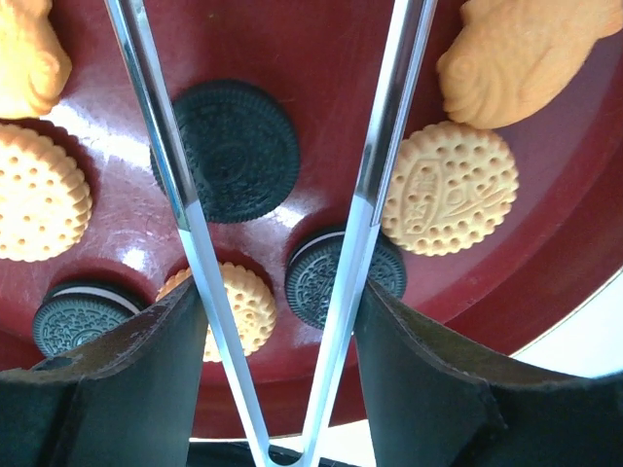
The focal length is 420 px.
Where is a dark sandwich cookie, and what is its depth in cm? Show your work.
Position in the image: (233, 151)
Endpoints: (223, 80), (260, 217)
Apparent span = sqrt((260 - 223)^2 + (217 - 80)^2) = 142 px
Actual span: about 4.3 cm
Distance = focal length * actual span / apparent span = 420 * 4.3 / 142 = 12.7 cm
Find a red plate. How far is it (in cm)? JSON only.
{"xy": [608, 195], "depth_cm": 14.5}
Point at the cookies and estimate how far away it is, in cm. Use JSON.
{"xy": [9, 190], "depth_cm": 13.1}
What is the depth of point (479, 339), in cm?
17.4
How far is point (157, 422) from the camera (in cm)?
8.5
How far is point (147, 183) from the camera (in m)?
0.144
